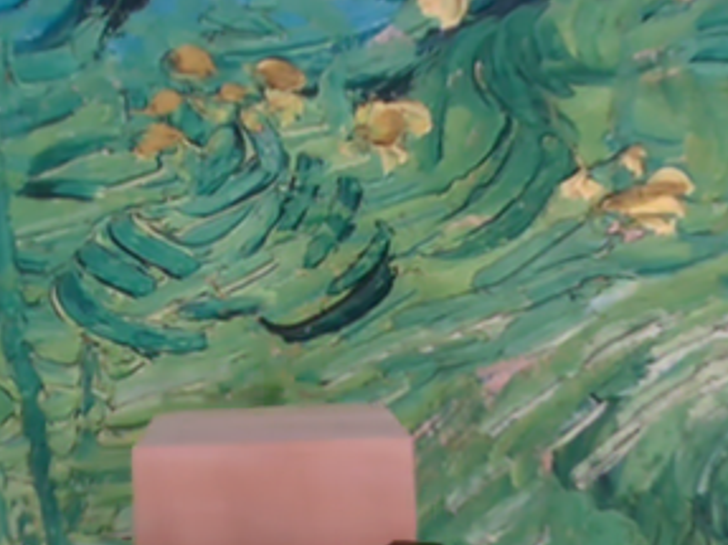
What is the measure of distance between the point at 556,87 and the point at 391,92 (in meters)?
0.048

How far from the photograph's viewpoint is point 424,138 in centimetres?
33.1

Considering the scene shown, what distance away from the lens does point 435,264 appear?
33.3cm

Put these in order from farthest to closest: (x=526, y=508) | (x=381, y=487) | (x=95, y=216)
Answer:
(x=526, y=508) → (x=95, y=216) → (x=381, y=487)

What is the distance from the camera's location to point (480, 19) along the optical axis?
1.082 feet

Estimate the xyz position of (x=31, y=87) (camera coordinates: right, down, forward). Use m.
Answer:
(-0.093, -0.052, 0.315)

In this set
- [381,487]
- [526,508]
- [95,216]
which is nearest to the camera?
[381,487]

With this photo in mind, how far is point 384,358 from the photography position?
1.094ft

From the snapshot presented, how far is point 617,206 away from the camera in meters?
0.339

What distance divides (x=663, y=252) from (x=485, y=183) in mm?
56

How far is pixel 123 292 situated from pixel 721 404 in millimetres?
178

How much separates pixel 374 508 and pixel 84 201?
16.1cm

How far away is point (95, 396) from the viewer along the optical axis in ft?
1.064

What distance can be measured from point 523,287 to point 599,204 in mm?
33

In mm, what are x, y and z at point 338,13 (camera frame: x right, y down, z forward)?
(-7, -73, 325)

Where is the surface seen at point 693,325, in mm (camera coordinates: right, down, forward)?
(96, 16, 343)

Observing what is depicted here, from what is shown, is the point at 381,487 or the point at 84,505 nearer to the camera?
the point at 381,487

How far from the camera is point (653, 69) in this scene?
33.6 cm

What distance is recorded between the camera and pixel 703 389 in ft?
1.131

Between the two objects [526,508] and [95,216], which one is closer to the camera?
[95,216]

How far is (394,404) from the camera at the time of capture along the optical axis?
335 millimetres

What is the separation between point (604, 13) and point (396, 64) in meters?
0.061

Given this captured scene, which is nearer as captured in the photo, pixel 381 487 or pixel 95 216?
pixel 381 487
